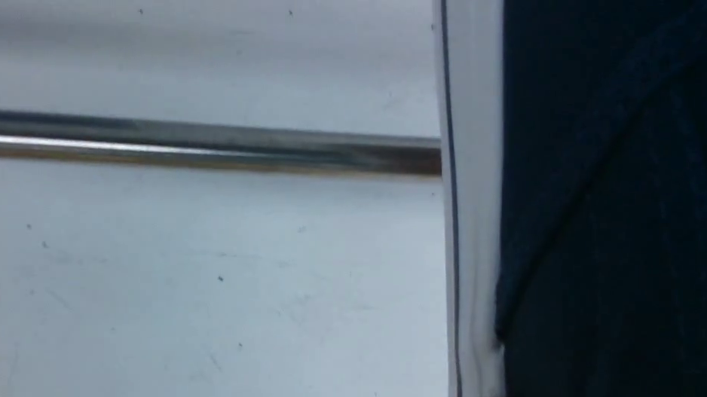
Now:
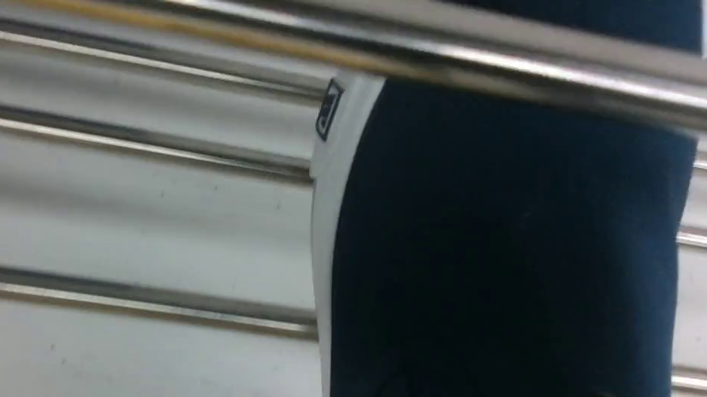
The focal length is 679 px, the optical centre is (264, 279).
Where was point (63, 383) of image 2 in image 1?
[47, 281]
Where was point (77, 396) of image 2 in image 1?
[65, 296]
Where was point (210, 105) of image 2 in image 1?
out of view
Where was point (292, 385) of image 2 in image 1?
[322, 259]
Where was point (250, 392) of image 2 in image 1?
[272, 273]
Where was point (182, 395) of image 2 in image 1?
[190, 283]
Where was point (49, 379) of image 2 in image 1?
[29, 278]
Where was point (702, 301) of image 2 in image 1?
out of view
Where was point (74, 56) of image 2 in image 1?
out of view
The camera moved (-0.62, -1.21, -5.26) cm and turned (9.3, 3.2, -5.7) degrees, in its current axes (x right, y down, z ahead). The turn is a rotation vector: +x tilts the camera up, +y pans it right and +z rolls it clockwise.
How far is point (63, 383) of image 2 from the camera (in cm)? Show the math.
In image 1: (47, 281)
Lens distortion: small
Corrected for the turn = (47, 281) rotated by (-9.3, -3.2, 5.7) degrees = (-3, 369)
Disparity in x = -3 - 63 = -66 px
Pixels from centre = -3 - 264 = -267 px
Depth = (focal length * move right - pixels from centre * move ahead) / disparity = (679 * (-0.62) - (-267) * (-5.26)) / (-66) = (-420.98 - 1404.42) / (-66) = -1825.4 / (-66) = 27.7 cm
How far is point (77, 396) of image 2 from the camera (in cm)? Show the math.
In image 1: (65, 296)
Lens distortion: small
Corrected for the turn = (65, 296) rotated by (-9.3, -3.2, 5.7) degrees = (13, 386)
Disparity in x = 13 - 77 = -64 px
Pixels from centre = 13 - 264 = -251 px
Depth = (focal length * move right - pixels from centre * move ahead) / disparity = (679 * (-0.62) - (-251) * (-5.26)) / (-64) = (-420.98 - 1320.26) / (-64) = -1741.24 / (-64) = 27.2 cm
